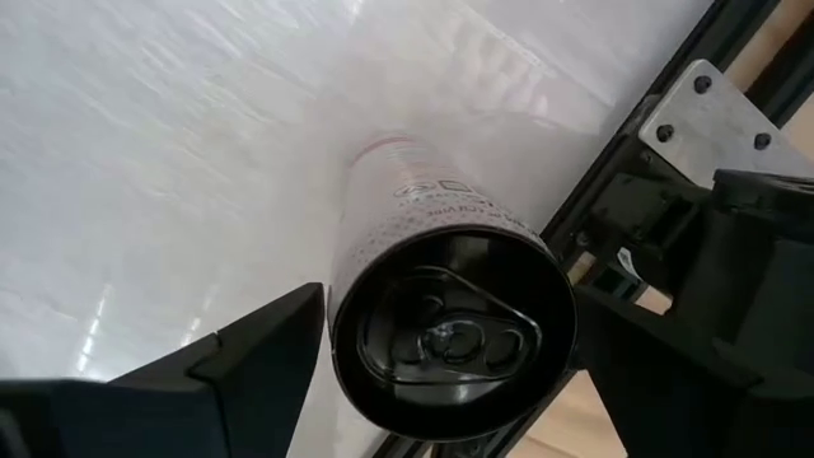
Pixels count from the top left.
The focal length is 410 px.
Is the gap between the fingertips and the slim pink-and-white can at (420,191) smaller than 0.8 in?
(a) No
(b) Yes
(a) No

